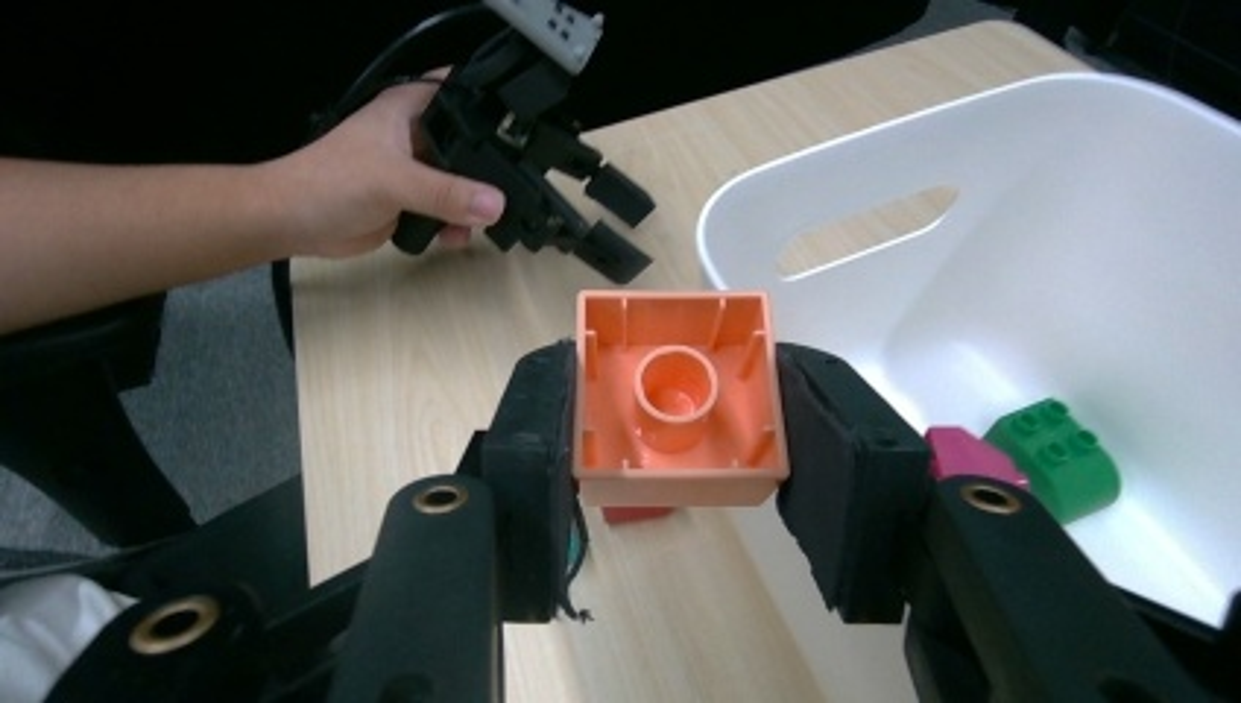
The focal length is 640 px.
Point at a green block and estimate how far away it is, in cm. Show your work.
Location: (1058, 455)
Edge pixels: (1018, 411), (1103, 507)
Span in the image = √((1103 - 1018)² + (507 - 411)²) = 128 px
Actual span ≈ 5.2 cm
Distance = focal length · actual span / span in the image = 640 · 5.2 / 128 = 26.0 cm
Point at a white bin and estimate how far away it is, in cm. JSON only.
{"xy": [820, 188], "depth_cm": 22.4}
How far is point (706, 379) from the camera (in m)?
0.10
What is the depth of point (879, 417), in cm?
7.7
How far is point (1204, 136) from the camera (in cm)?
20.8
